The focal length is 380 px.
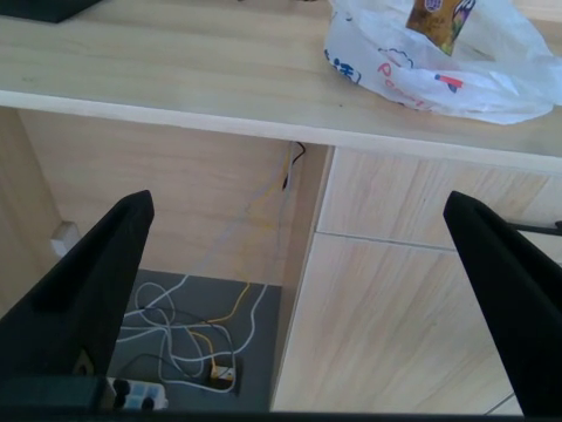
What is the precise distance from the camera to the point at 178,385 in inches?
42.93

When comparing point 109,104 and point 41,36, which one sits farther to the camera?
point 41,36

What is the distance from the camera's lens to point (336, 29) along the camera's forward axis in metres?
0.46

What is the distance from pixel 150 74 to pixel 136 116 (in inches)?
3.05

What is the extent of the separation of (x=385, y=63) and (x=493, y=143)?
0.14m

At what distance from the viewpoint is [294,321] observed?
2.074 feet

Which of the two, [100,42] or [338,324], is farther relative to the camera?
[338,324]

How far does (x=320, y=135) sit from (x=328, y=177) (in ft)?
0.18

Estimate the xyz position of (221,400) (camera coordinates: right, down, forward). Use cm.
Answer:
(-16.5, 53.1, 107.3)

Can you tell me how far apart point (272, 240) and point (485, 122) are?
809 millimetres

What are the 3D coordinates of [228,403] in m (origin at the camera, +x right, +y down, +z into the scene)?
(-0.144, 0.539, 1.068)

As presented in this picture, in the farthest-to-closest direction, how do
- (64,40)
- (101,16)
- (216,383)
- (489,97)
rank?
(216,383) → (101,16) → (64,40) → (489,97)

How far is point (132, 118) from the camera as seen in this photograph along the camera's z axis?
39.5 cm

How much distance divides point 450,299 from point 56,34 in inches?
25.67

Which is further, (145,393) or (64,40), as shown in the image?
(145,393)

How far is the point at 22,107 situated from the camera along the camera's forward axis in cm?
39.9

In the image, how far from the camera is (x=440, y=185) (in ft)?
1.39

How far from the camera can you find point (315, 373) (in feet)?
2.46

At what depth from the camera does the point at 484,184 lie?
1.371ft

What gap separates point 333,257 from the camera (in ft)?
1.69

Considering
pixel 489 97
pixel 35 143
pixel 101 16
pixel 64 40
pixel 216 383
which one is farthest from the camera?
pixel 216 383

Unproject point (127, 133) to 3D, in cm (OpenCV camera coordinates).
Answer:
(-38.0, -19.3, 95.2)

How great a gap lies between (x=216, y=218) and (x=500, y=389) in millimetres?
793
